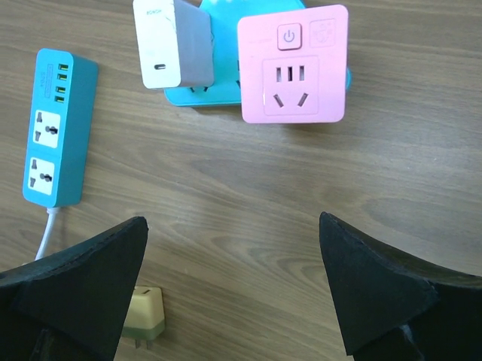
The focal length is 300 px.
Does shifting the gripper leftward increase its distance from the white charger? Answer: No.
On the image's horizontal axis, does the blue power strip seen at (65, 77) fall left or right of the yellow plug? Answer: Left.
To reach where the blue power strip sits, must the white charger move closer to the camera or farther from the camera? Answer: Farther.
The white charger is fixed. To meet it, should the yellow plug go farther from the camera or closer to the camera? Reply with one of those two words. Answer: Closer.
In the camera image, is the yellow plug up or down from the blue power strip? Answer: Down.
